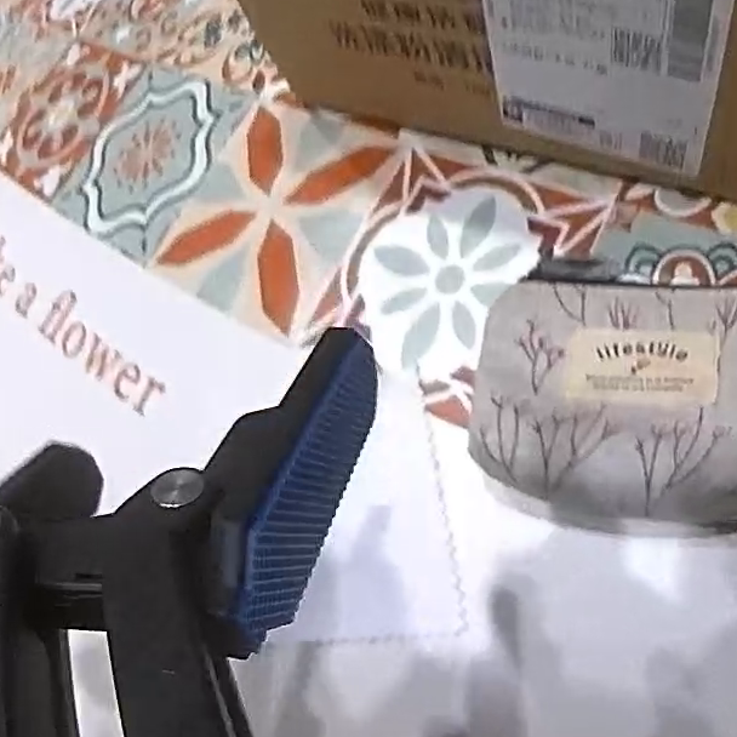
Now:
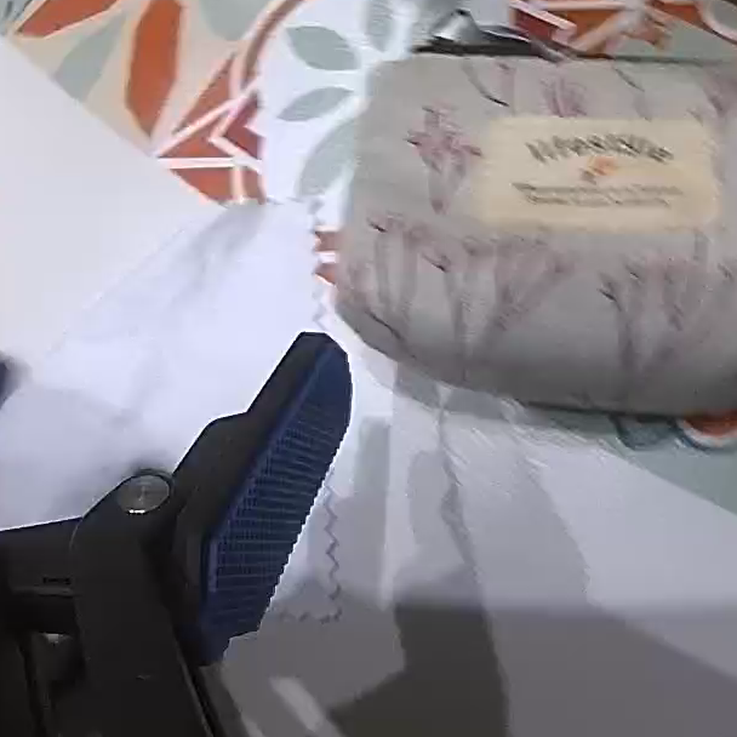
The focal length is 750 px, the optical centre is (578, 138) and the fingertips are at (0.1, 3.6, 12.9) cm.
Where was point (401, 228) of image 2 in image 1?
[512, 403]
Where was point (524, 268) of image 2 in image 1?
[588, 430]
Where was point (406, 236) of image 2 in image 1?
[515, 408]
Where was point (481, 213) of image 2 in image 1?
[563, 394]
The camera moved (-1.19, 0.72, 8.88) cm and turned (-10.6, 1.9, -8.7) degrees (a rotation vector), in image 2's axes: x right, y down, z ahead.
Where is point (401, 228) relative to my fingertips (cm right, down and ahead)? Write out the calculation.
In image 1: (512, 403)
Lens distortion: too large to triangulate
Depth ≈ 13.3 cm
Right of the camera = (x - centre x) · depth / focal length = (401 - 578) · 13.3 / 750 = -3.1 cm
Down from the camera = (y - centre y) · depth / focal length = (228 - 138) · 13.3 / 750 = 1.6 cm
From the fingertips = (right, down, depth) - fingertips = (-3.1, 1.6, 13.3) - (0.1, 3.6, 12.9) = (-3.2, -2.0, 0.4) cm
Would closing now pinch that exact spot? no
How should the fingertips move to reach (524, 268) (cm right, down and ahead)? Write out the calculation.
In image 1: (588, 430)
Lens distortion: too large to triangulate
Depth ≈ 12.7 cm
Right of the camera = (x - centre x) · depth / focal length = (524 - 578) · 12.7 / 750 = -0.9 cm
Down from the camera = (y - centre y) · depth / focal length = (268 - 138) · 12.7 / 750 = 2.2 cm
From the fingertips = (right, down, depth) - fingertips = (-0.9, 2.2, 12.7) - (0.1, 3.6, 12.9) = (-1.0, -1.4, -0.2) cm
Would closing now pinch that exact spot? maybe
